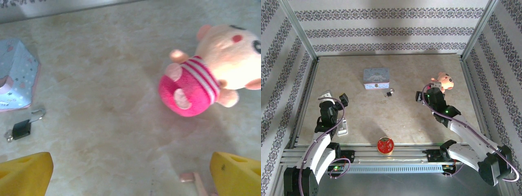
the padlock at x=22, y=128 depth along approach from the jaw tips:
17.3 cm
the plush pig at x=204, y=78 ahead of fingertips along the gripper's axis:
15.4 cm
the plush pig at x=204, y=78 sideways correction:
right: 10.7 cm
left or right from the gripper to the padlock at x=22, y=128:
left
